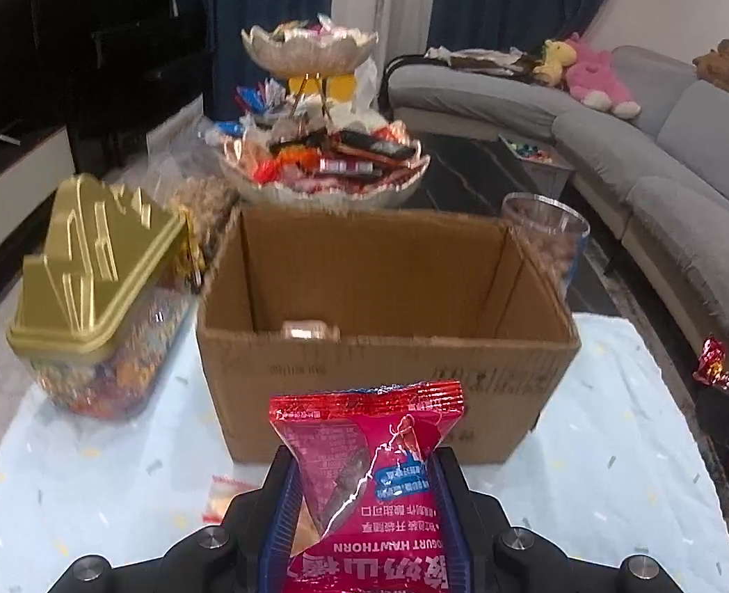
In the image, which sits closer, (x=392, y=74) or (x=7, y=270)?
(x=7, y=270)

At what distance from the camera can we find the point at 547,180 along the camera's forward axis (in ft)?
5.333

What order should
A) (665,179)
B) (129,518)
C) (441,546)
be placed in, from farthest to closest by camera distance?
(665,179) > (129,518) > (441,546)

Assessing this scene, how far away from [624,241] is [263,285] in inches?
51.72

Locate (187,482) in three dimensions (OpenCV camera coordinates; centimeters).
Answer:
(-14.3, 14.5, 29.8)

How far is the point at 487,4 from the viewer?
2.062m

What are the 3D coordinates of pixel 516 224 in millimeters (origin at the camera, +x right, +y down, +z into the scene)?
(147, -73, 396)

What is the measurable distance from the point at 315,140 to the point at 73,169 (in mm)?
1360

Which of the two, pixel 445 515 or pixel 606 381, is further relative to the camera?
pixel 606 381

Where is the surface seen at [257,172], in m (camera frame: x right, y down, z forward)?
(-0.130, -0.154, 0.501)

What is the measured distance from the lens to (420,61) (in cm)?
198.3

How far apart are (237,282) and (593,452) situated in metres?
0.355

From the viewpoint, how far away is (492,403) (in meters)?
0.268

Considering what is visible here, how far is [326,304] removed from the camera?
1.300 ft

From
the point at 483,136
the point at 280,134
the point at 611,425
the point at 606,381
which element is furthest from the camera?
the point at 483,136

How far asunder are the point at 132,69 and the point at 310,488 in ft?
6.502

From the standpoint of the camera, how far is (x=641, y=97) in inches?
70.17

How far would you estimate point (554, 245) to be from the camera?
15.08 inches

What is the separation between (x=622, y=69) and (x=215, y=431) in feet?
9.069

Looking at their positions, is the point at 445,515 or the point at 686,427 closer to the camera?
the point at 445,515

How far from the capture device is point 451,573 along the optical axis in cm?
7.3

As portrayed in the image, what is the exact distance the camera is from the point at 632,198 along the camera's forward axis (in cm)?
113.7

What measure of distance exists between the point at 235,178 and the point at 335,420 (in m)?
0.452
